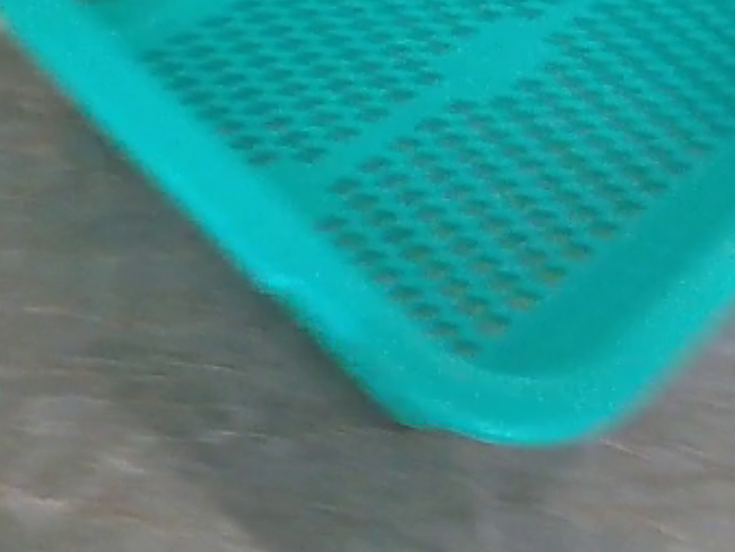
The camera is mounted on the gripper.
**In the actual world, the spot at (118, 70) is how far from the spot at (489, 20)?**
It comes to 209 mm.

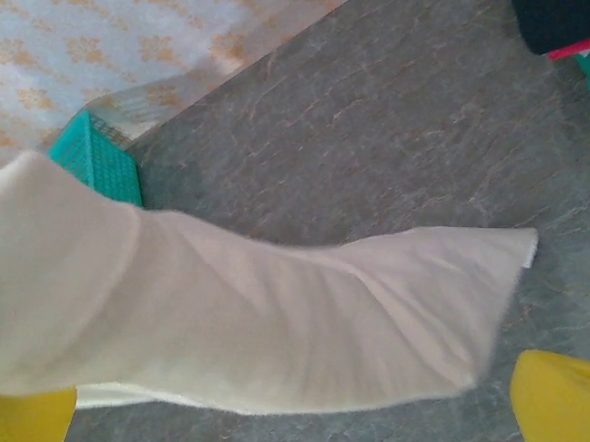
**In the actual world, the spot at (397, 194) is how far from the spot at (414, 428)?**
It comes to 194 mm.

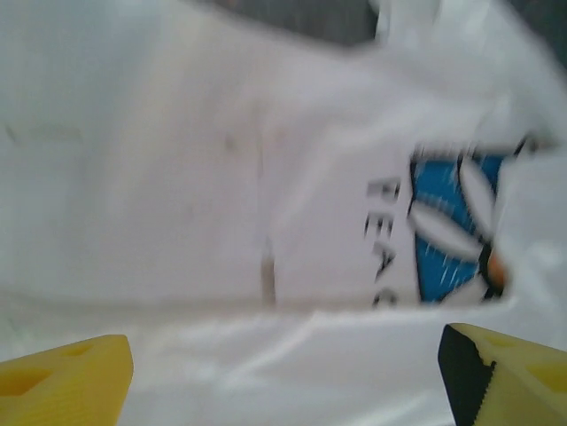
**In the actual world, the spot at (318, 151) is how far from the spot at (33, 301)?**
It comes to 220 mm.

